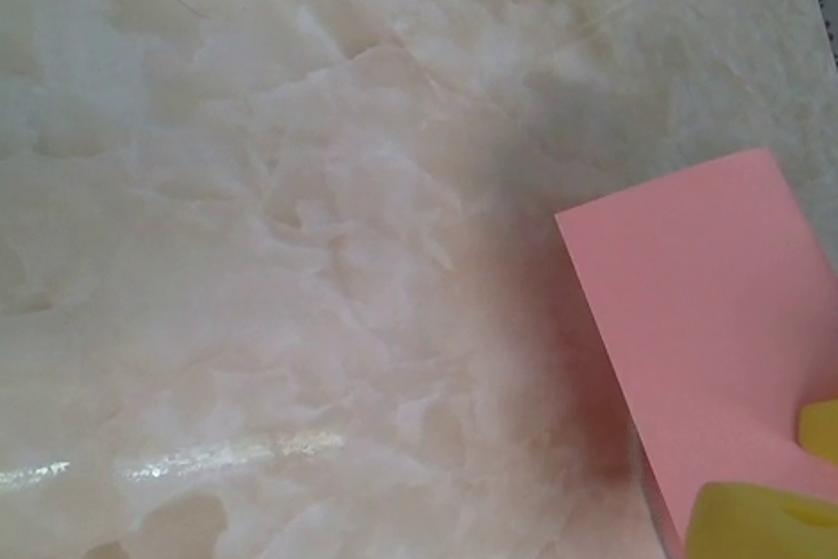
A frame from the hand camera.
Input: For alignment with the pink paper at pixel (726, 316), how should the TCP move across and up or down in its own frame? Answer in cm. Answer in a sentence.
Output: The in-plane displacement from the gripper axis to the pink paper at pixel (726, 316) amounts to 12.7 centimetres right and 4.7 centimetres down.
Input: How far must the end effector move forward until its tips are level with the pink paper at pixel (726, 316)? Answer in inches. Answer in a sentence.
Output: The approach-axis offset between the TCP and the pink paper at pixel (726, 316) is 5.1 inches.
